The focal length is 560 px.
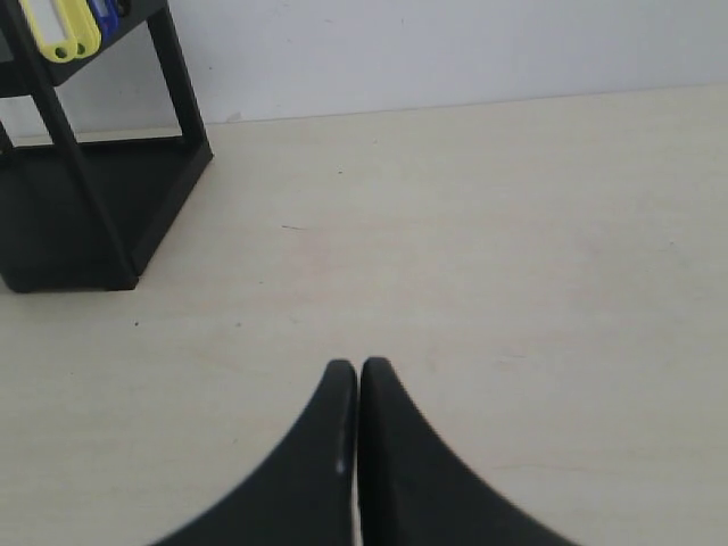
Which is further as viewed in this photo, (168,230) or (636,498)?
(168,230)

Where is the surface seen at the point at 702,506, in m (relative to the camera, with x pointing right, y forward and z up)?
(0.158, 0.262, -0.119)

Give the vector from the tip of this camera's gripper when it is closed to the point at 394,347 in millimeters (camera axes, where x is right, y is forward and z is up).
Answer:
(21, 245, -32)

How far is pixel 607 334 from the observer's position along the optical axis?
35.3 cm

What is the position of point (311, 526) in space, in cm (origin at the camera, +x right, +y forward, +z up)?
(-0.6, 6.1, -3.0)

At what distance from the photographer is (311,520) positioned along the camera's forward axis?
0.063 metres

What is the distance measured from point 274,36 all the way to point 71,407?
0.444 metres

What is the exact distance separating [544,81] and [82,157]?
489 millimetres

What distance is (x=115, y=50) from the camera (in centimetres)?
65.4

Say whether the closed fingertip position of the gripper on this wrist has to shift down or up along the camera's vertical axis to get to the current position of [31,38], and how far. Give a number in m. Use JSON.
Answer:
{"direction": "up", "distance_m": 0.157}

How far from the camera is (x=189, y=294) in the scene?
433 mm

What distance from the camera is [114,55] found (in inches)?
25.89

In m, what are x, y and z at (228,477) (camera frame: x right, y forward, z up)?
(-0.072, 0.303, -0.122)

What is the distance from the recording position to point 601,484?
0.908 ft

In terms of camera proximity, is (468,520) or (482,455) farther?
(482,455)

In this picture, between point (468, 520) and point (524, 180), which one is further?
point (524, 180)

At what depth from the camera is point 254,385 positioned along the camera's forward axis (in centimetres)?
35.3

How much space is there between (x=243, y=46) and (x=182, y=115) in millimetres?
117

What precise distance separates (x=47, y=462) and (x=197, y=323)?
12.3 centimetres

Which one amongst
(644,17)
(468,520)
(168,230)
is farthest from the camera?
(644,17)

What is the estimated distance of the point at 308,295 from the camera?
41.6cm

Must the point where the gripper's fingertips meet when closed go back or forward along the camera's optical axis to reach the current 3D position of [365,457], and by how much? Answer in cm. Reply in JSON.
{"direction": "back", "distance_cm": 2.5}

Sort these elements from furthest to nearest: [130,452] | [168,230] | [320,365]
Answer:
[168,230]
[320,365]
[130,452]

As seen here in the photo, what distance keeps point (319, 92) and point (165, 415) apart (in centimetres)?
44.0

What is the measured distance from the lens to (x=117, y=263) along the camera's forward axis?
0.432 metres

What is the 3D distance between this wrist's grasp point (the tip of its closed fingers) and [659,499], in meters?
0.221

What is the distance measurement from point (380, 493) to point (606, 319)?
327 millimetres
